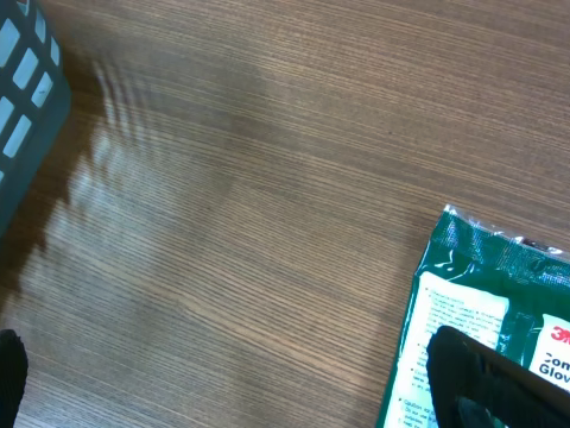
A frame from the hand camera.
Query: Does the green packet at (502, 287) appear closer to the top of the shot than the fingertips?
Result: Yes.
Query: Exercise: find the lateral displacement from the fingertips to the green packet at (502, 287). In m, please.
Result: Right 0.170 m.
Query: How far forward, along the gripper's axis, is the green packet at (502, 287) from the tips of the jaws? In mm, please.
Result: 122 mm.
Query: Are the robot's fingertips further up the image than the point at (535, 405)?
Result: Yes.
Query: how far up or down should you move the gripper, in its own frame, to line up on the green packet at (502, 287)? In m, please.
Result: Down 0.072 m.
